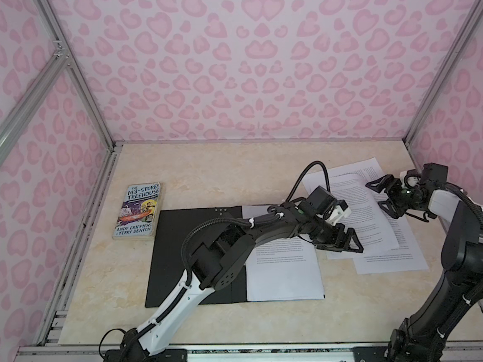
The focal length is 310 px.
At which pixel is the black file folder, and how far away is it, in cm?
(171, 221), 103.7 cm
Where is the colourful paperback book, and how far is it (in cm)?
(137, 218), 98.7 cm
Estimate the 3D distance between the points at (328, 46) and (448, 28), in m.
0.348
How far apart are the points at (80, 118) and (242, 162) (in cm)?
58.7
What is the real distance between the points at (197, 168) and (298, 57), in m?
0.521
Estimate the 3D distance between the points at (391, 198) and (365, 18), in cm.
53.1
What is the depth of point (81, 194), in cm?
108.6
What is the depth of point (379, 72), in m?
1.048
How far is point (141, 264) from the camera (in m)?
0.918
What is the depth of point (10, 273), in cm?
75.7
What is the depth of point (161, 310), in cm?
63.5
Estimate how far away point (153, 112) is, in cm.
116.6
